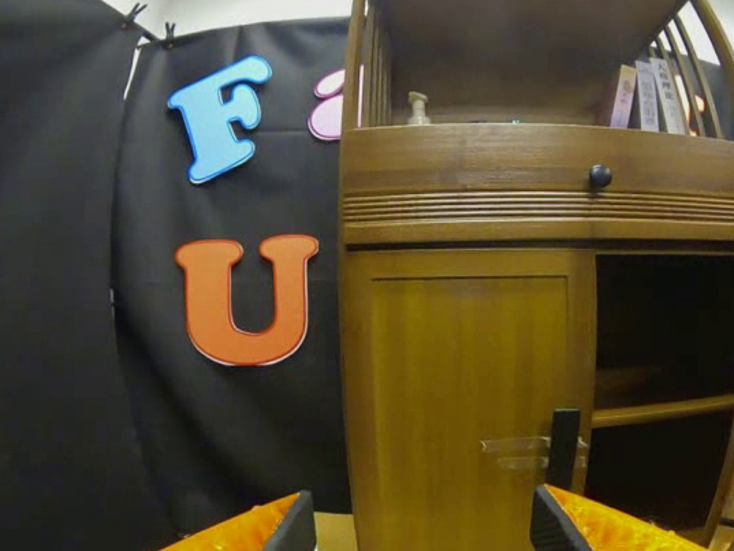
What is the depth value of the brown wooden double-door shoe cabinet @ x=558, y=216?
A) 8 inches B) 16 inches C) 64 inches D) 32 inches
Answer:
B) 16 inches
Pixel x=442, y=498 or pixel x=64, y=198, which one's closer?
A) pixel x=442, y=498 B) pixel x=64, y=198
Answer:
A) pixel x=442, y=498
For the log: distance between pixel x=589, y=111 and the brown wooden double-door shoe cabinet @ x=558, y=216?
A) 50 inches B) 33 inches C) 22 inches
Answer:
C) 22 inches
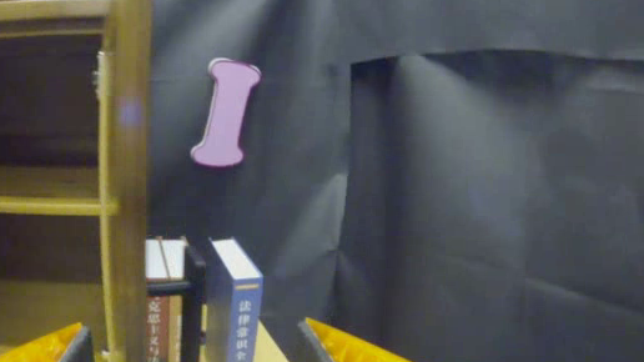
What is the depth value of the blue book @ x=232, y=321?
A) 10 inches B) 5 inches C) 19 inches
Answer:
C) 19 inches
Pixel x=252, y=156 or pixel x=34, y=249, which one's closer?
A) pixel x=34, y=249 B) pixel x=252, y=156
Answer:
A) pixel x=34, y=249
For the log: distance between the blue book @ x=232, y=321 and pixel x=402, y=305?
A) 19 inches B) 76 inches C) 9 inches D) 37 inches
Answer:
A) 19 inches
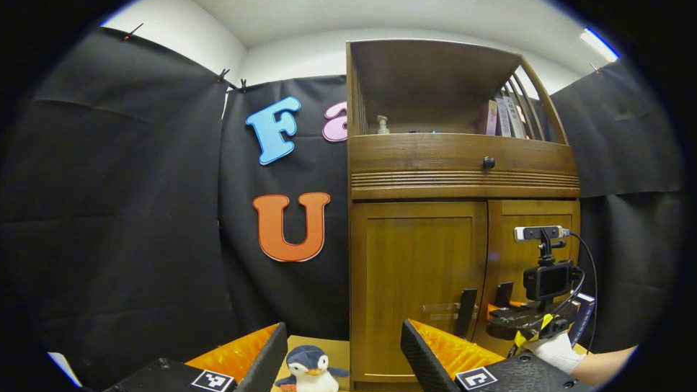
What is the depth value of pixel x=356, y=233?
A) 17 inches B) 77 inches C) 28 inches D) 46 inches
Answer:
A) 17 inches
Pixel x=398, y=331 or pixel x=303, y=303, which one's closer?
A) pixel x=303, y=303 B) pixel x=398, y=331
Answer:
B) pixel x=398, y=331
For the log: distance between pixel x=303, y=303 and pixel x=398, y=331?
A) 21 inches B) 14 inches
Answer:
A) 21 inches
